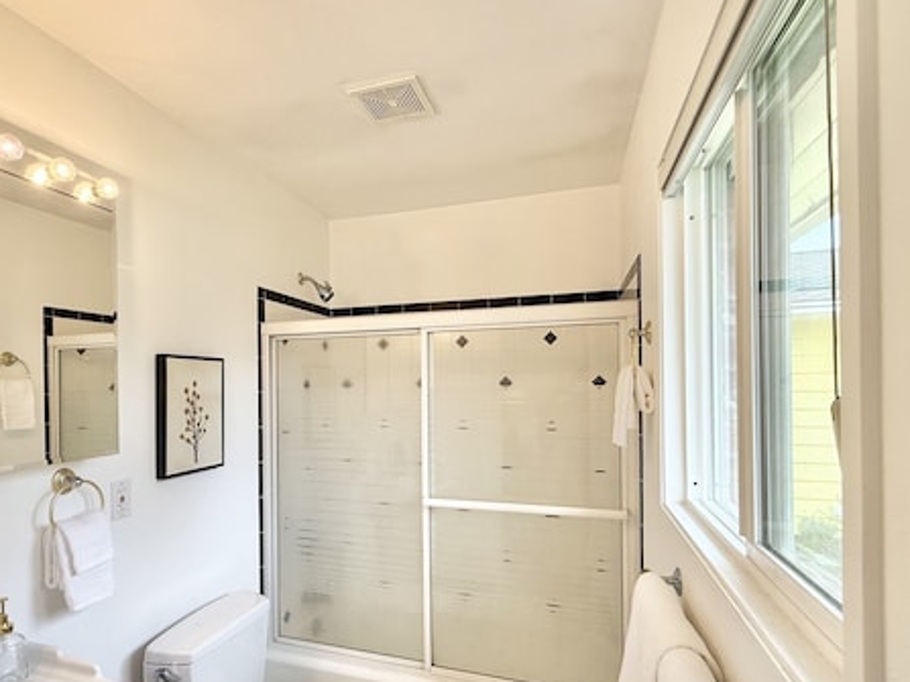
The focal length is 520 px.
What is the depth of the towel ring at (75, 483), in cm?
148.1
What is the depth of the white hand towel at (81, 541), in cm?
145.4
